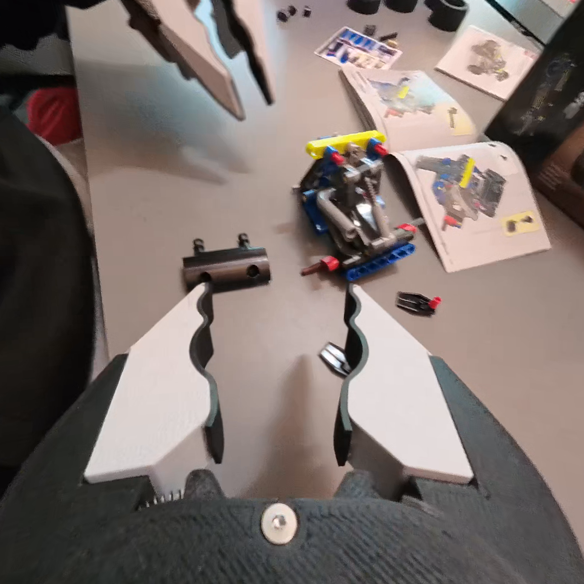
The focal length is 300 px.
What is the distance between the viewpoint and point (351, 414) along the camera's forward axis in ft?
0.23

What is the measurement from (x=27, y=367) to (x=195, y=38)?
0.714 ft

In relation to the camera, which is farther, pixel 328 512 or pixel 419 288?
pixel 419 288

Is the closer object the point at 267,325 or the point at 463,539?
the point at 463,539

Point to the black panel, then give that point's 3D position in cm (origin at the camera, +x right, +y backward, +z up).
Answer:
(226, 267), at (-4.3, -20.0, 1.5)

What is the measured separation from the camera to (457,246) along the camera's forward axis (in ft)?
0.83

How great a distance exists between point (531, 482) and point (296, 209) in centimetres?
22.1

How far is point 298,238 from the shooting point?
0.24 meters

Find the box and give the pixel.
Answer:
[583,146]

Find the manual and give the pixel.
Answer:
(465, 200)

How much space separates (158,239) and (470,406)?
210 millimetres

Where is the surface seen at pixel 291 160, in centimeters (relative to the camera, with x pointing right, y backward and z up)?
(-0.1, -27.7, 11.5)

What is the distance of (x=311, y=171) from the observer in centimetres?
22.8

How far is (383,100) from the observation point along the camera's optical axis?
32.2 cm

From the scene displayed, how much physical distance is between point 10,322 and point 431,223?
0.968ft

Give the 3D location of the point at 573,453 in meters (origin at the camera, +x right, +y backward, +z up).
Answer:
(0.173, -0.188, -0.100)

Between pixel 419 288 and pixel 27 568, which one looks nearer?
pixel 27 568

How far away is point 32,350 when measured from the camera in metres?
0.16

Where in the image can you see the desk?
(152, 184)

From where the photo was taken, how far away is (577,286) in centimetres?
25.6

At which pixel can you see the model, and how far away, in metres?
(351, 200), 0.203 metres

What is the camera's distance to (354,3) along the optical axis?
42.4 centimetres
